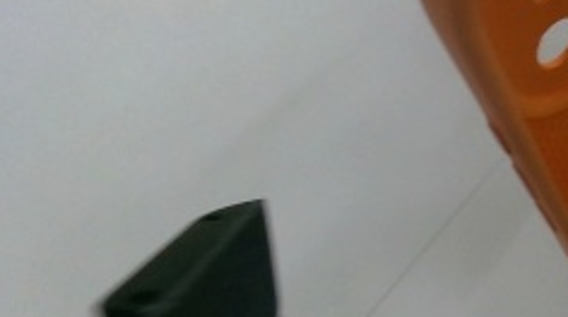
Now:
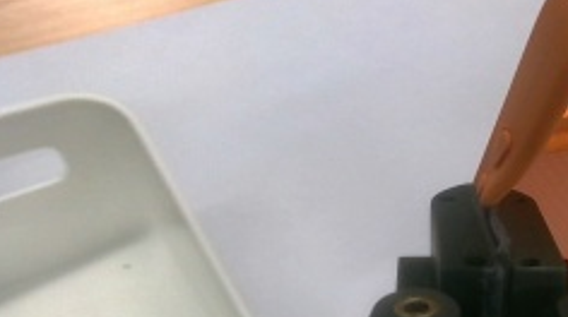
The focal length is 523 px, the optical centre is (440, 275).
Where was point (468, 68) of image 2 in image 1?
[196, 60]
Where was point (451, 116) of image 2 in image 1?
[179, 124]
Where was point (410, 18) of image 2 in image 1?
[109, 22]
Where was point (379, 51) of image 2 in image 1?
[68, 73]
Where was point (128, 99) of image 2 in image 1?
out of view
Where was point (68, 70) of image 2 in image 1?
out of view
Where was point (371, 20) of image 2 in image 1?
[54, 38]
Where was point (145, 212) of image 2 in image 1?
out of view
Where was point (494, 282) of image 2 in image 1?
moved
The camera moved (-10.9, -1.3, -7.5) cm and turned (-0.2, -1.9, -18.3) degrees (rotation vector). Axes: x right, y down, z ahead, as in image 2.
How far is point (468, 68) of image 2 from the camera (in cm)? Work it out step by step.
In image 1: (196, 60)
Lens distortion: small
With the camera's turn undone = (196, 60) rotated by (0.2, 1.9, 18.3) degrees = (295, -2)
Parallax in x = 295 - 468 = -173 px
Pixels from centre = 295 - 440 = -145 px
Depth = (focal length * move right - pixels from centre * move ahead) / parallax = (523 * (-10.9) - (-145) * (-7.5)) / (-173) = (-5700.7 - 1087.5) / (-173) = -6788.2 / (-173) = 39.2 cm
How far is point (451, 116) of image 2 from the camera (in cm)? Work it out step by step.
In image 1: (179, 124)
Lens distortion: small
With the camera's turn undone = (179, 124) rotated by (0.2, 1.9, 18.3) degrees = (259, 54)
Parallax in x = 259 - 451 = -192 px
Pixels from centre = 259 - 440 = -181 px
Depth = (focal length * move right - pixels from centre * move ahead) / parallax = (523 * (-10.9) - (-181) * (-7.5)) / (-192) = (-5700.7 - 1357.5) / (-192) = -7058.2 / (-192) = 36.8 cm
